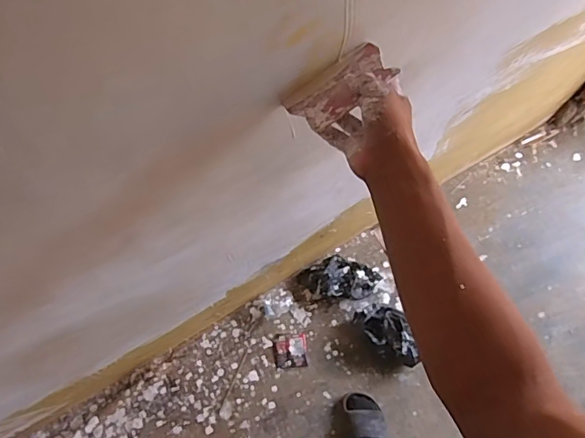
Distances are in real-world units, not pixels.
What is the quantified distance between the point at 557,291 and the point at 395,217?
47.15 inches

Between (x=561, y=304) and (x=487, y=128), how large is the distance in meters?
0.558

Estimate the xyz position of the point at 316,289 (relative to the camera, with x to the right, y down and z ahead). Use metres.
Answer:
(0.069, 0.198, 1.365)

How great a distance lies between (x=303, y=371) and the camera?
132.2 centimetres

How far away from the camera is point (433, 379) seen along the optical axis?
42.3 centimetres

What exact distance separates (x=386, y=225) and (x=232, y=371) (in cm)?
98.3

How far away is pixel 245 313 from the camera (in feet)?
4.529

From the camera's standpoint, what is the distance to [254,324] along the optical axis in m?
1.365

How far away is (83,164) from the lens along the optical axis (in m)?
0.542

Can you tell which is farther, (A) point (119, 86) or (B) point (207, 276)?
(B) point (207, 276)

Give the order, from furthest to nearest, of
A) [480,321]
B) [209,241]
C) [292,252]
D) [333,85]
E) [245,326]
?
[245,326]
[292,252]
[209,241]
[333,85]
[480,321]

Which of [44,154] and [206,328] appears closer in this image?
[44,154]

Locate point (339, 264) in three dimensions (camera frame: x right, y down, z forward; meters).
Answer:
(0.133, 0.130, 1.374)

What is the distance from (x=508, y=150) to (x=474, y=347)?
4.458 ft

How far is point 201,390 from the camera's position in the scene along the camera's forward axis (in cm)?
130.2

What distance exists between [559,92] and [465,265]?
1.252 metres

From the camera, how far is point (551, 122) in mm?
1592

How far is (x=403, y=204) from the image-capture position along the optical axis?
45.1 cm

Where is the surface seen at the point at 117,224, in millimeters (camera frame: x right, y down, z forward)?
(-229, 7, 638)

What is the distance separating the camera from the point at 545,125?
158.4 cm

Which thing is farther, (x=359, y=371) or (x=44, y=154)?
(x=359, y=371)

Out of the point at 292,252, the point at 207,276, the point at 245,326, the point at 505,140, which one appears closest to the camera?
the point at 207,276

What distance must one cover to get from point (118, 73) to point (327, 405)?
1056 mm
